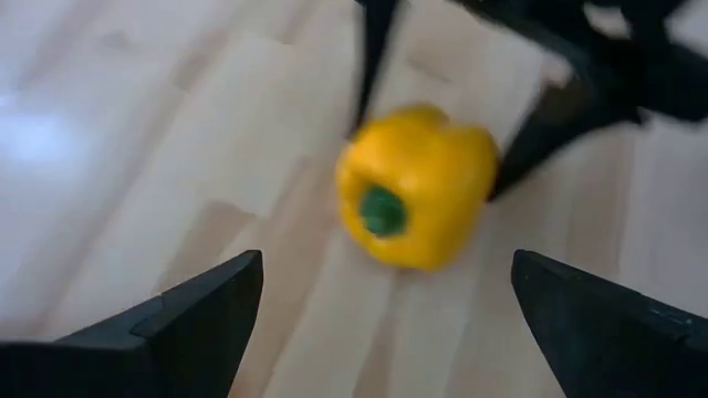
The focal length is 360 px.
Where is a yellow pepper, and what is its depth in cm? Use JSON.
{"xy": [418, 161], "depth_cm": 17.9}
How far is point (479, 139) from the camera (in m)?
0.189
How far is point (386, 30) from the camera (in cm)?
16.2
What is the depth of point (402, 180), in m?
0.179
